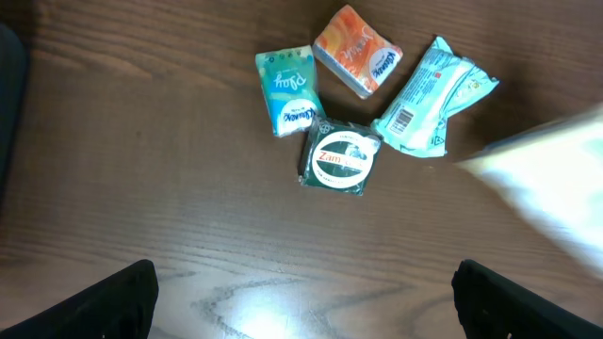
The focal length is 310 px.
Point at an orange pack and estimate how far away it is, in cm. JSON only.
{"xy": [361, 56], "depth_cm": 28.3}
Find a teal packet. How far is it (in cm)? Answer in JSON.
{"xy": [448, 84], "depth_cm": 28.9}
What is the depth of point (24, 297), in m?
0.28
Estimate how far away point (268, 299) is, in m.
0.31
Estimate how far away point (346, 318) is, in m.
0.32
